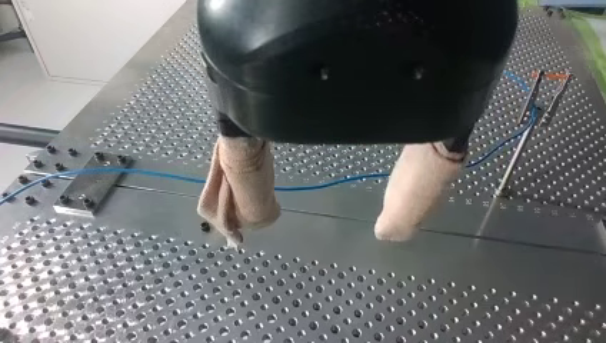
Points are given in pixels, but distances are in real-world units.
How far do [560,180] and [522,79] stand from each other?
25.7 cm

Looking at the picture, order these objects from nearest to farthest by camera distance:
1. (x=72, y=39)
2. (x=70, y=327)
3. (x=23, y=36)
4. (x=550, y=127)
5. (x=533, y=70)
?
1. (x=70, y=327)
2. (x=550, y=127)
3. (x=533, y=70)
4. (x=72, y=39)
5. (x=23, y=36)

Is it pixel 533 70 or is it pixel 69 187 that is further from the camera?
pixel 533 70

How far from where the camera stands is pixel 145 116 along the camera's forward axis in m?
0.637

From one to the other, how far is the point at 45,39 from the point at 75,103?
0.301 metres

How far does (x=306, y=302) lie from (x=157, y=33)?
25.06 inches

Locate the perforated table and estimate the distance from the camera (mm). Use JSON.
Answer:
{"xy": [286, 300], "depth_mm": 422}

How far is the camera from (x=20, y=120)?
1.696 m

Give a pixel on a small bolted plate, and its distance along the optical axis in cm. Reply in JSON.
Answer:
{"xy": [79, 192], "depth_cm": 51.4}

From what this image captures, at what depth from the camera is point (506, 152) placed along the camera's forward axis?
596mm

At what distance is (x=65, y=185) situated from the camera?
0.529 meters

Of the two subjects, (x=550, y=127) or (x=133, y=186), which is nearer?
(x=133, y=186)

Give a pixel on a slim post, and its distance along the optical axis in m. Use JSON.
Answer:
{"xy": [515, 159], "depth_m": 0.500}

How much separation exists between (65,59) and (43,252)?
1.699 metres

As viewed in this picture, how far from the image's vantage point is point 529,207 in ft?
1.712

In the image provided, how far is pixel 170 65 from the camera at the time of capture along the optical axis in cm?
74.7

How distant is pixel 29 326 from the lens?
397mm

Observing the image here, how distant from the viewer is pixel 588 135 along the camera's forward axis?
629 millimetres

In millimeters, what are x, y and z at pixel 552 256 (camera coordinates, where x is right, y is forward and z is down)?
(264, 470, 77)

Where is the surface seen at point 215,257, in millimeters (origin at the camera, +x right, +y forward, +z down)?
(-98, 457, 77)

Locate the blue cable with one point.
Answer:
(322, 186)
